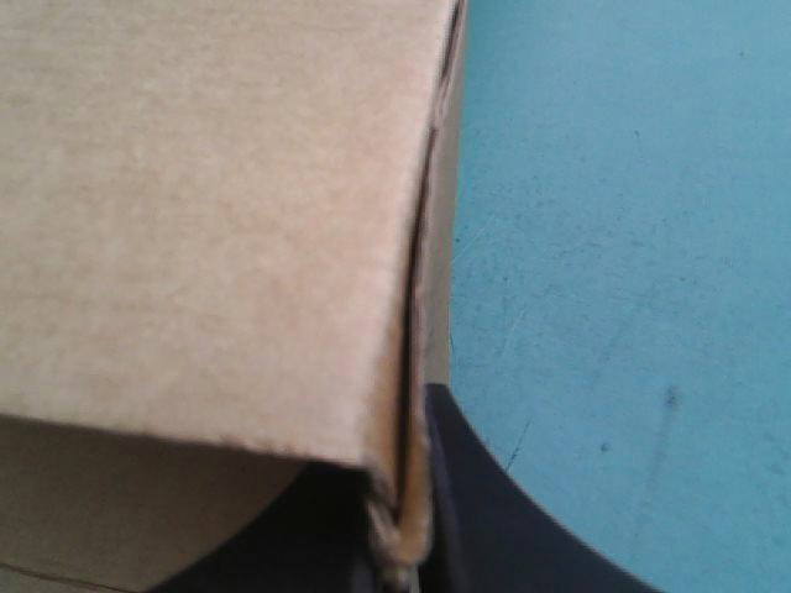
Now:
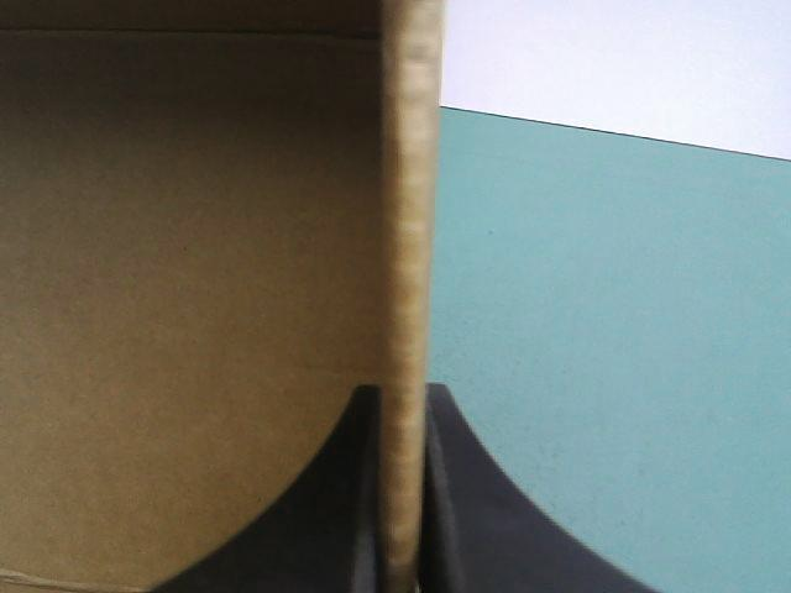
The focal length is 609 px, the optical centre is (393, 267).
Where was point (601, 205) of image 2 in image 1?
out of view
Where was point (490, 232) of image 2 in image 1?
[741, 52]
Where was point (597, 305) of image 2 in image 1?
out of view
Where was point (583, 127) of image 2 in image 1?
out of view
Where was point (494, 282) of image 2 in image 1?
[758, 119]
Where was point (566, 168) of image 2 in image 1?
out of view
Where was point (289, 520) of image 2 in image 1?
on the gripper
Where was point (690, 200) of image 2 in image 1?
out of view
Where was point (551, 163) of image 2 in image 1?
out of view
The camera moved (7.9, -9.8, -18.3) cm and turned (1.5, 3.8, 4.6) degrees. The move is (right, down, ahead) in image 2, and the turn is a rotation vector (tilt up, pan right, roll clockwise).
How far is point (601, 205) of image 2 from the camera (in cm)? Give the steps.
Match in image 1: out of view, so can't triangulate
Depth by eye ≈ 56.2 cm
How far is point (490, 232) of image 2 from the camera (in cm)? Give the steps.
Match in image 1: (741, 52)
Lens distortion: small
Without the rotation = (741, 52) rotated by (-1.5, -3.8, -4.6) degrees = (670, 52)
Disparity in x = 670 − 490 = 180 px
Pixels from centre = 670 − 393 = 277 px
Depth = (focal length × move right − pixels from centre × move ahead) ÷ disparity = (609 × 7.9 − 277 × (-18.3)) ÷ 180 = (4811.1 − (-5069.1)) ÷ 180 = 9880.2 ÷ 180 = 54.9 cm
